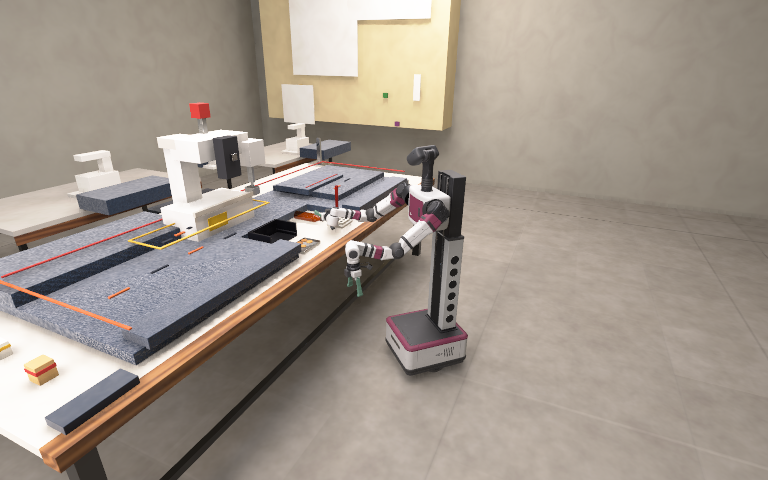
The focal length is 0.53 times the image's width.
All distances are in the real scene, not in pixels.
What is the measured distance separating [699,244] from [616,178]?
1643 mm

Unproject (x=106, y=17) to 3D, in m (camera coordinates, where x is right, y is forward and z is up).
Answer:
(-3.452, 5.219, 2.768)

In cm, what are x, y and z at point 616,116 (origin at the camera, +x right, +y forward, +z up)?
(316.3, 570.8, 168.0)

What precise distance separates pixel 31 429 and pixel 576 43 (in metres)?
6.499

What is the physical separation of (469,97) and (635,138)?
7.758ft

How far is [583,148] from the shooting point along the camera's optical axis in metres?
6.008

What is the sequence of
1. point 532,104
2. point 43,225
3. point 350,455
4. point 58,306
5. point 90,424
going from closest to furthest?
point 90,424, point 58,306, point 350,455, point 43,225, point 532,104

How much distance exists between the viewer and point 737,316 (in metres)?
3.289

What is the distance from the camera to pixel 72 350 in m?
1.570

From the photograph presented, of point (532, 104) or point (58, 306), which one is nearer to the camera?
point (58, 306)

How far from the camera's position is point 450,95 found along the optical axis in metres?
6.178

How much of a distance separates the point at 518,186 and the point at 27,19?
646.1 cm

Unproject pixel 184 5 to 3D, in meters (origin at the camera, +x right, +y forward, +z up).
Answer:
(-2.937, 6.175, 3.452)

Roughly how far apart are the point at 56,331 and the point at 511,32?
20.192 ft

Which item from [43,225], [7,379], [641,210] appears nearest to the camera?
[7,379]

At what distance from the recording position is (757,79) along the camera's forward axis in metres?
4.993

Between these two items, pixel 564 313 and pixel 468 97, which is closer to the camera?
pixel 564 313

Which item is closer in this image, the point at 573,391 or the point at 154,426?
the point at 154,426

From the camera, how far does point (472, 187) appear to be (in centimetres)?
663.4

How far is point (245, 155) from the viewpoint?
259.4 centimetres

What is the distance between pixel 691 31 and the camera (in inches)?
200.20

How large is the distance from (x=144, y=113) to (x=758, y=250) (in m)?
7.741

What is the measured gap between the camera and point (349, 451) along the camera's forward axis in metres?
2.094
